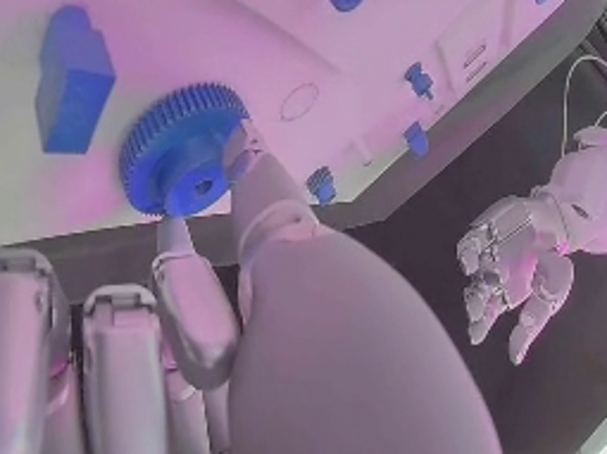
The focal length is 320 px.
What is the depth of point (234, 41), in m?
0.10
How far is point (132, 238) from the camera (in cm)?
19.4
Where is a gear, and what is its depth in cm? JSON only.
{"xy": [182, 155], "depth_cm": 11.6}
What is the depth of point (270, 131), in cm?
17.1
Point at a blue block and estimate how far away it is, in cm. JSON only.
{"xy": [74, 79], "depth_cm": 5.6}
